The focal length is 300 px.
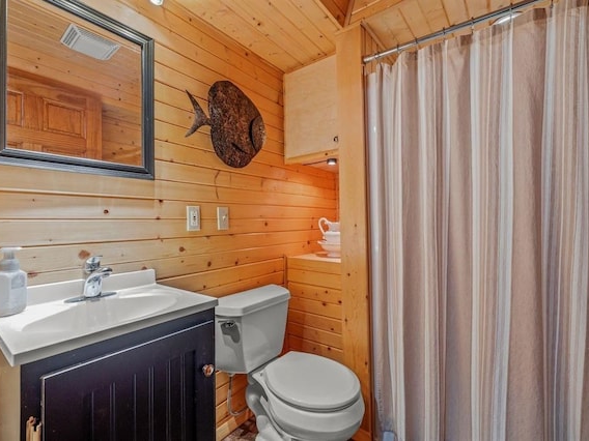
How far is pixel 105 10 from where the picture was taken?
1.18 metres

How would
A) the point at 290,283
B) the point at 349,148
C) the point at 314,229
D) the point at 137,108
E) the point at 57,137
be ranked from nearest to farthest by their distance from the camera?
1. the point at 57,137
2. the point at 137,108
3. the point at 349,148
4. the point at 290,283
5. the point at 314,229

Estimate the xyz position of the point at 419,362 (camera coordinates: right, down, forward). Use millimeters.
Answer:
(558, 638, 1367)

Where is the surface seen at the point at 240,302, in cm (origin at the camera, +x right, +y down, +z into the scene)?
(-27, 40, 146)

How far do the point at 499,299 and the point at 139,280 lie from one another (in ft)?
4.72

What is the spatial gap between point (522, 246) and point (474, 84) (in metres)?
0.67

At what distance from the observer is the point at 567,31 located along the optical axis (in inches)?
41.6

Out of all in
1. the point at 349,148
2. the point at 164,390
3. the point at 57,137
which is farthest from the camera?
the point at 349,148

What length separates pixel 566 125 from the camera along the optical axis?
1.06m

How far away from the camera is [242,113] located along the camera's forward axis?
1.74 metres

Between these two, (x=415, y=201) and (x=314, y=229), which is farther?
(x=314, y=229)

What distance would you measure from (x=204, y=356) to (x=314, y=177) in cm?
163

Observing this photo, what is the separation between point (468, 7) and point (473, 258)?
1162 millimetres

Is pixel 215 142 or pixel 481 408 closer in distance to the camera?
pixel 481 408

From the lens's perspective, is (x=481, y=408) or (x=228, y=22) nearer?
(x=481, y=408)

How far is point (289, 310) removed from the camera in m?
1.96

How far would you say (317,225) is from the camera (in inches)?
92.4

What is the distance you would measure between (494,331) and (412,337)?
328 mm

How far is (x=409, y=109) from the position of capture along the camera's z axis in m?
1.41

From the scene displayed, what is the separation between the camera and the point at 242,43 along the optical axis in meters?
1.75

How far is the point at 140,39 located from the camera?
4.17ft

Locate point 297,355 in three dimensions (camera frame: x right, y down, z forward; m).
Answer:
(0.01, 0.68, 1.52)

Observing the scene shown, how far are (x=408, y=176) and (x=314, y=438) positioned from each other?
115 centimetres
